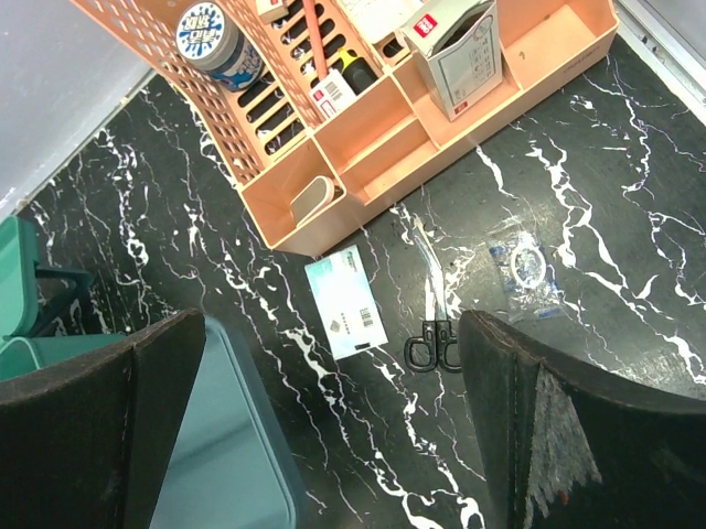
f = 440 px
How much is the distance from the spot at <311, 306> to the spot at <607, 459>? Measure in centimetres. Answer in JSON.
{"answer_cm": 39.1}

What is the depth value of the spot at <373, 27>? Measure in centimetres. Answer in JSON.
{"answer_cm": 41.0}

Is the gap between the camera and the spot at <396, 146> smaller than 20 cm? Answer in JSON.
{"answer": false}

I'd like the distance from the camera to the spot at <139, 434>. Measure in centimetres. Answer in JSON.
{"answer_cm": 10.1}

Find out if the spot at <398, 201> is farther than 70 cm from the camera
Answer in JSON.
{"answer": false}

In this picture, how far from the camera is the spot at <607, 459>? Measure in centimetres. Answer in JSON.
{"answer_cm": 6.7}

